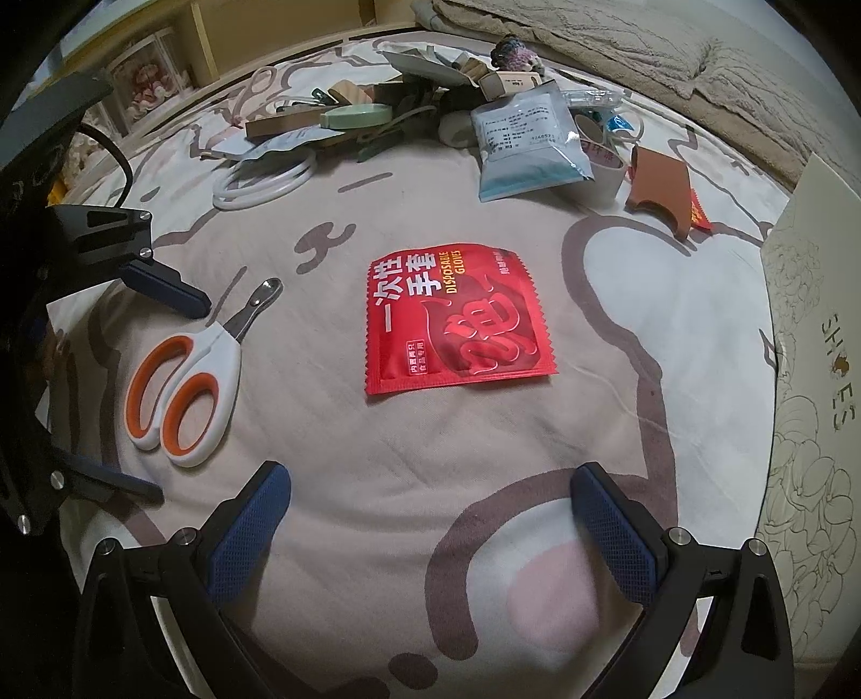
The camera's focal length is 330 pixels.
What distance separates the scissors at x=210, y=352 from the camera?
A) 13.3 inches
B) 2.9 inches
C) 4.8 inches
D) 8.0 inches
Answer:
C
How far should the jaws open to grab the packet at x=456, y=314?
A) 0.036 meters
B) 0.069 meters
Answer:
B
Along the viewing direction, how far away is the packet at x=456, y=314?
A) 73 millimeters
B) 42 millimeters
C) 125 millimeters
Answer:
C
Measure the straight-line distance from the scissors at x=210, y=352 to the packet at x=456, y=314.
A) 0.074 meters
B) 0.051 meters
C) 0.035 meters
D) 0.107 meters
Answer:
D
